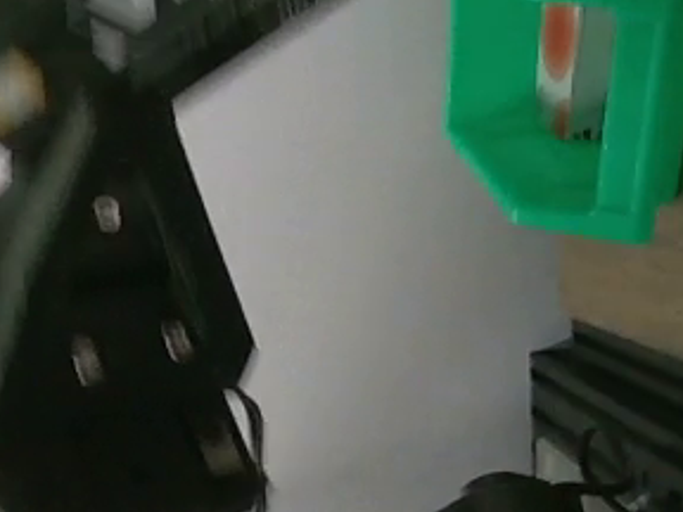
Is the distance from the camera to the spot at column 375, row 461 greater than the distance to the spot at column 513, row 202? -> yep
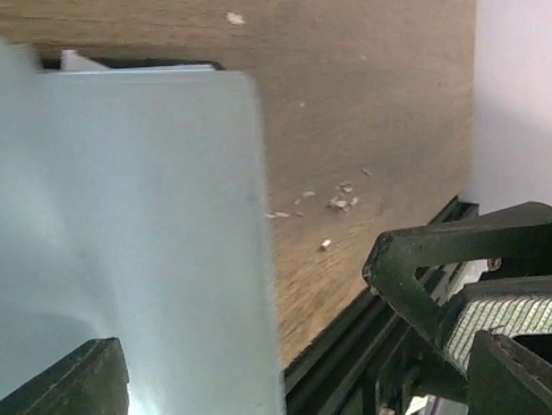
Is the distance from the camera to the spot at column 371, row 31 greater than the distance to the spot at column 53, row 352? -> yep
